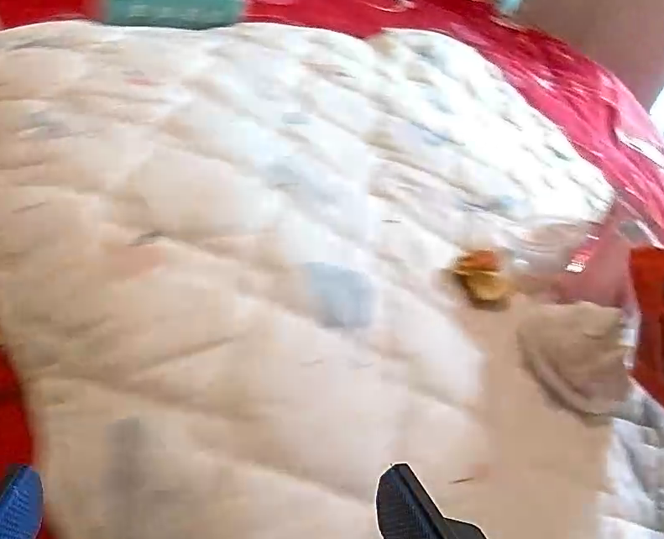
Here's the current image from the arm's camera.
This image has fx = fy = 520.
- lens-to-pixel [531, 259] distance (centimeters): 39.3
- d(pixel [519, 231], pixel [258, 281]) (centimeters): 27.7
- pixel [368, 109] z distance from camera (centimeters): 47.1
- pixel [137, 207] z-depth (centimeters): 24.4
